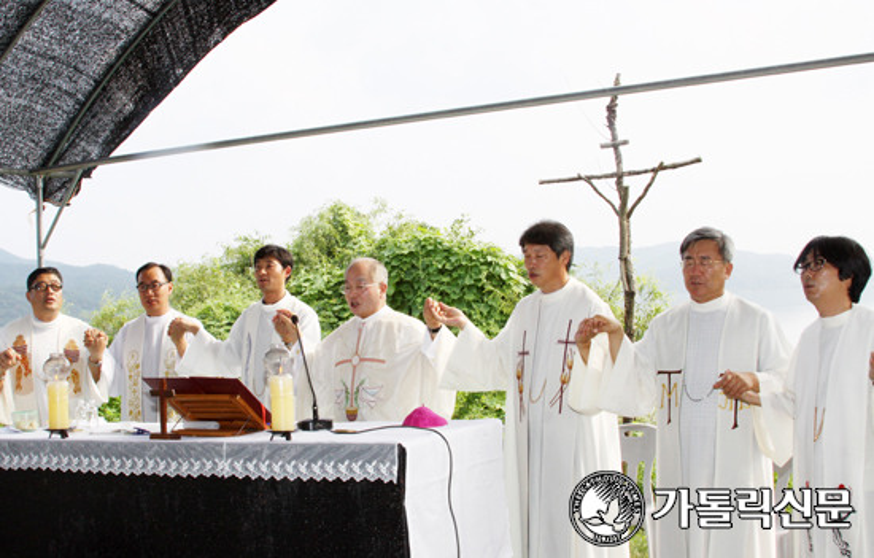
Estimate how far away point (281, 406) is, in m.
3.02
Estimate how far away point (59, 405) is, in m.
3.51
